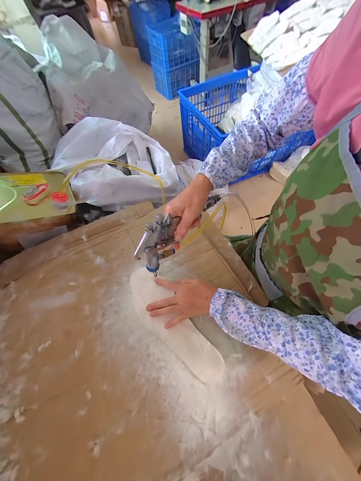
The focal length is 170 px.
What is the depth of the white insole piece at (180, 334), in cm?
38.3
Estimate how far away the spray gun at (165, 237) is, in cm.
32.9
